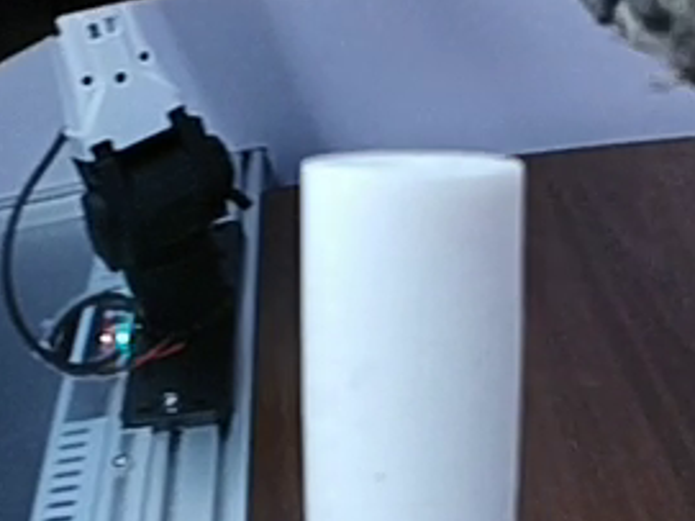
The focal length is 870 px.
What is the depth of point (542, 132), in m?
0.718
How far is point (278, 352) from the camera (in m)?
0.546
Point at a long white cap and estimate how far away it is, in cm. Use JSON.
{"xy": [414, 237], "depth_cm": 5.2}
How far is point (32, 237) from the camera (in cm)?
68.1
